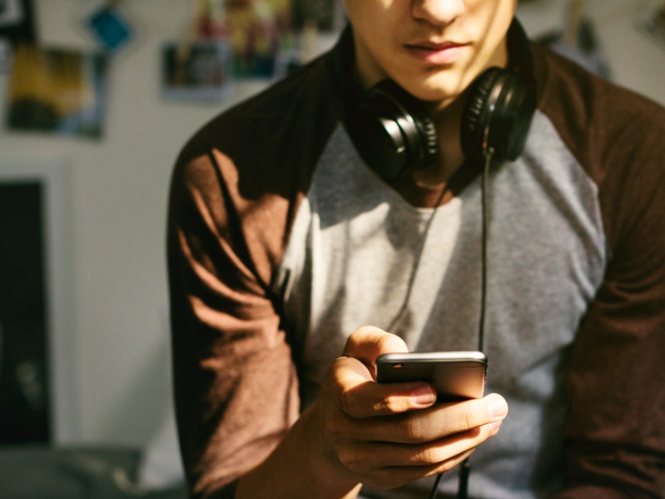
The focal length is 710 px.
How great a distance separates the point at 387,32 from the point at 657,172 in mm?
336

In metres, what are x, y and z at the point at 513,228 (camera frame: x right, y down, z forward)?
(0.20, -0.02, 0.78)

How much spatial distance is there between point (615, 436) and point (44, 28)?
1358 mm

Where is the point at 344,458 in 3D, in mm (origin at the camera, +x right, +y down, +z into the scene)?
(10, 168, 571)

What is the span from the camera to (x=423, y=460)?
21.4 inches

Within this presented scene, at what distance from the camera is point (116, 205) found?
157 cm

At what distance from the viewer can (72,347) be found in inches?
64.5

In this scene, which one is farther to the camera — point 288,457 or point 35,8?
point 35,8

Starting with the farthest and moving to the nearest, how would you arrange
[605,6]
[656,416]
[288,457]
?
[605,6] > [656,416] > [288,457]

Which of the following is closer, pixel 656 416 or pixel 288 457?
pixel 288 457

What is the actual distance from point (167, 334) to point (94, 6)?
0.71 m

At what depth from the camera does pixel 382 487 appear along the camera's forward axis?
23.1 inches

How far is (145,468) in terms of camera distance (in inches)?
49.5

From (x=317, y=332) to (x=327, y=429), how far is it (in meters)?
0.25

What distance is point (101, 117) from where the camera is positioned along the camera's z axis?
60.6 inches

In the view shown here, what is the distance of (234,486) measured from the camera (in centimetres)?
74

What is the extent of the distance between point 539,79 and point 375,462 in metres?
0.47

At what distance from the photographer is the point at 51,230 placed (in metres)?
1.60

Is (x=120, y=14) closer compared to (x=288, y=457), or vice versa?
(x=288, y=457)

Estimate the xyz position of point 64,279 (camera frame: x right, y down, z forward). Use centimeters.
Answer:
(-59, 7, 162)

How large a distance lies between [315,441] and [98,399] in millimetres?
1162

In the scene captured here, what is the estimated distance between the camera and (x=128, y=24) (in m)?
1.49

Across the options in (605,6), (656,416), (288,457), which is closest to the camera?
(288,457)
